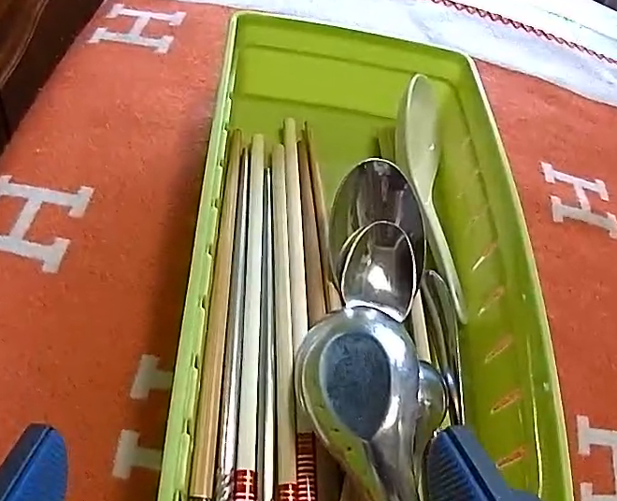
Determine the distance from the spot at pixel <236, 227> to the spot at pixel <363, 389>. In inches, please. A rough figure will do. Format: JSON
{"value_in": 3}

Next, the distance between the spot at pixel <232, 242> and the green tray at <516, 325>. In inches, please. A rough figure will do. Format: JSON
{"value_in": 4}

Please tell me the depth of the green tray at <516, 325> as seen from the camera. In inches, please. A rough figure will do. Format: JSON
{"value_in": 8}

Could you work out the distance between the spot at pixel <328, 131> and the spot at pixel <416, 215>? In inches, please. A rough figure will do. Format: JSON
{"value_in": 3}

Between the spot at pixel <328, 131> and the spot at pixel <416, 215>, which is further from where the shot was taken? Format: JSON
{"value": "spot at pixel <328, 131>"}

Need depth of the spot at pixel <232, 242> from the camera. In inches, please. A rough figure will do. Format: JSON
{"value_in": 9}

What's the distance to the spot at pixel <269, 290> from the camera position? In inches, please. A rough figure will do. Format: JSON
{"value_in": 8}

